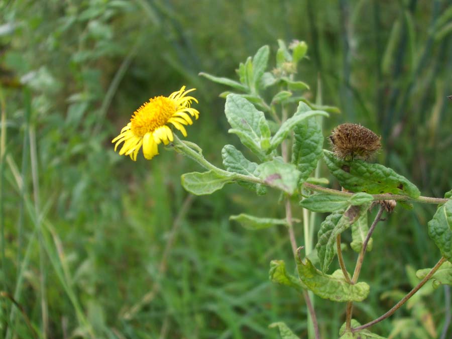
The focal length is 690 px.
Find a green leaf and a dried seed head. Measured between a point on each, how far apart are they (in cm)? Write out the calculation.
Green leaf: at (368, 177), depth ≈ 17.8 cm
Dried seed head: at (354, 141), depth ≈ 17.6 cm
Gap across the image ≈ 1.0 cm
Depth gap = 17.8 − 17.6 = 0.2 cm
Distance = √(gap across the image² + depth gap²) = √(1.0² + 0.2²) = 1.0 cm
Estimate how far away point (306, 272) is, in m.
0.185
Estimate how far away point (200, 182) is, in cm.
18.0
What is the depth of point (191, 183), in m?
0.179
